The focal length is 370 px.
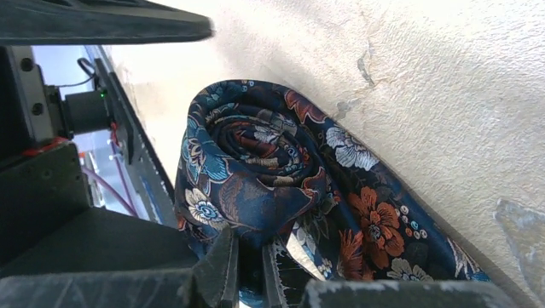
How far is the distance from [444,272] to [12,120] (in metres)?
0.180

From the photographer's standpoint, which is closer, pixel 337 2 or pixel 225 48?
pixel 337 2

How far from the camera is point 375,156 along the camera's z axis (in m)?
0.139

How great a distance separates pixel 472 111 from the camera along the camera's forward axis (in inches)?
4.15

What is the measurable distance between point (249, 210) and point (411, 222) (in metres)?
0.054

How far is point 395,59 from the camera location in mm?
122

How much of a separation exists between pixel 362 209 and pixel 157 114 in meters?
0.301

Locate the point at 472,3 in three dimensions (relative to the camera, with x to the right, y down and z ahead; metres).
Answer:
(0.053, -0.040, 0.098)

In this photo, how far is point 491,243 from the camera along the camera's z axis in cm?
11.0

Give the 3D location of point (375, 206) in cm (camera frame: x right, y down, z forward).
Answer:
(3.7, 1.9, 13.5)

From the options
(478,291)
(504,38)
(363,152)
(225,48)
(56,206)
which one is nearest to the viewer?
(478,291)

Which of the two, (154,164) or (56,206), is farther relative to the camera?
(154,164)

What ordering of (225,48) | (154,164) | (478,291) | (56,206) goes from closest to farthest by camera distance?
(478,291), (56,206), (225,48), (154,164)

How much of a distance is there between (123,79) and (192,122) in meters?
0.401

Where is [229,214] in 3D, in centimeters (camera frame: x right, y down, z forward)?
(-1.5, 2.1, 12.7)

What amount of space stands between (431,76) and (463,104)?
0.50 inches

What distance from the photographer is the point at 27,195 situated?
156mm

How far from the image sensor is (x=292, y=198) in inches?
4.95

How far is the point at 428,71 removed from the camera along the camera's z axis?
4.47 inches

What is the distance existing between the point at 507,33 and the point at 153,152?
407 millimetres

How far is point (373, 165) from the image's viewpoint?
0.137 m

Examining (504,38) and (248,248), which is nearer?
(504,38)

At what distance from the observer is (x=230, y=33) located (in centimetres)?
21.2
